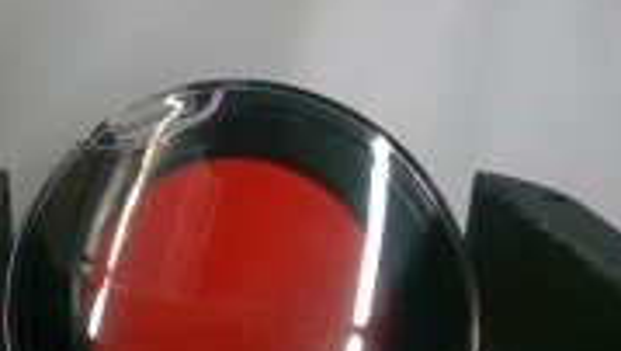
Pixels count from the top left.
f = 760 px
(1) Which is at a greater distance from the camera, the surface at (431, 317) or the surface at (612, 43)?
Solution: surface at (612, 43)
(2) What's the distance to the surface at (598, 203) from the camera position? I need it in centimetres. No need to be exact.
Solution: 18
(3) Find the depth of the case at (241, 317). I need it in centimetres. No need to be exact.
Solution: 8
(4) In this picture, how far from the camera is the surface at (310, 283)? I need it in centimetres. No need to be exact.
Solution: 9
